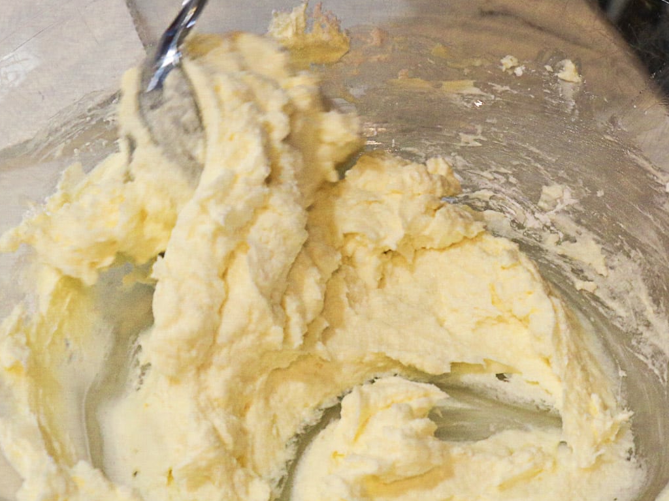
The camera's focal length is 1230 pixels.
What's the distance to the white cream cheese at [299, 351] from the camera position?
The depth is 32.0 cm.

I'd like the distance from the camera to the silver spoon handle at [187, 5].
I'd estimate 30.2 cm.

